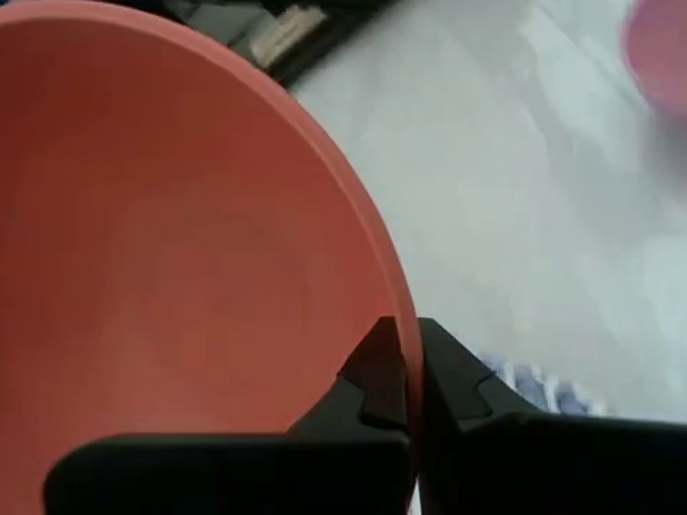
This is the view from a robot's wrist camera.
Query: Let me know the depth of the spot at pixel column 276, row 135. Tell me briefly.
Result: Roughly 10.8 cm.
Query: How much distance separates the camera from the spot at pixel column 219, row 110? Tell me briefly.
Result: 10.9 cm, roughly.
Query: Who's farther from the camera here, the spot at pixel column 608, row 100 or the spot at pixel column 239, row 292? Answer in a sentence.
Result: The spot at pixel column 608, row 100 is farther.
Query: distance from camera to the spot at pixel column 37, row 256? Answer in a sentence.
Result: The spot at pixel column 37, row 256 sits about 13.6 cm away.
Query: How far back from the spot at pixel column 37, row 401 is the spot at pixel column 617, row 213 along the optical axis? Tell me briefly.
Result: 22.9 cm behind.
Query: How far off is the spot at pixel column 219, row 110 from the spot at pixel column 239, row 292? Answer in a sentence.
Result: The distance is about 5.2 cm.
